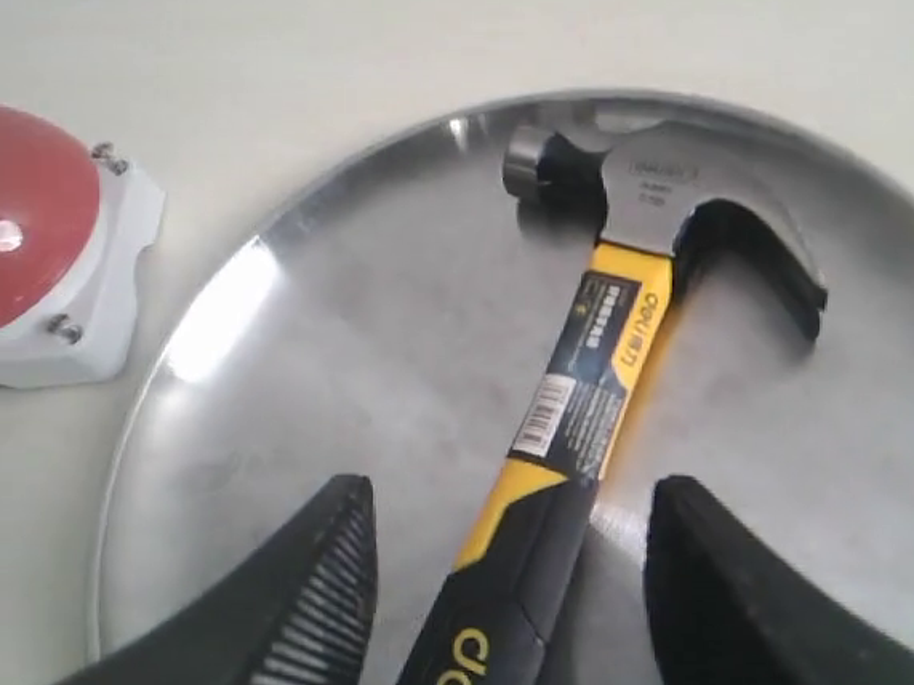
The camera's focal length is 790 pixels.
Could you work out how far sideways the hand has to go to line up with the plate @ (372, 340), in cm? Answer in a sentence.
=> The TCP must translate sideways to align with the plate @ (372, 340), by 4.3 cm left.
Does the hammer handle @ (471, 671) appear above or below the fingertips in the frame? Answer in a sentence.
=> In the frame, the hammer handle @ (471, 671) is below the fingertips.
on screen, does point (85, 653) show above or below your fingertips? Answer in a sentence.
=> In the 2D image, point (85, 653) is below the fingertips.
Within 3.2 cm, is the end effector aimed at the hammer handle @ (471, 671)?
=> no
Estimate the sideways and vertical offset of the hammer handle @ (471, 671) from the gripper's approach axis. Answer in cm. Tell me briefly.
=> Move the gripper 0.8 cm left and 6.6 cm down.
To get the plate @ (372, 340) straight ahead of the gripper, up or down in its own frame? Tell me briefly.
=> The gripper should go down.
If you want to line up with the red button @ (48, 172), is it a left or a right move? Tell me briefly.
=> The red button @ (48, 172) lies to the gripper's left.
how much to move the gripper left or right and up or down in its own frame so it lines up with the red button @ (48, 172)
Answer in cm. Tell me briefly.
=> You'd move 14.4 cm left and 2.6 cm up.
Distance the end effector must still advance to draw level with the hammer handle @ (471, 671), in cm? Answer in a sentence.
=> Along the tool axis, the hammer handle @ (471, 671) sits beyond the tool tip by 3.8 cm.
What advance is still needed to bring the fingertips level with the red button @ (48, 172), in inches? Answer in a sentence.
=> Depth-wise, along the approach, the red button @ (48, 172) lies in front of the fingers by 6.0 in.
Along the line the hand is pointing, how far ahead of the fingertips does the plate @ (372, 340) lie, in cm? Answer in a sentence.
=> Measured along the approach axis, the fingertips are short of the plate @ (372, 340) by 13.7 cm.
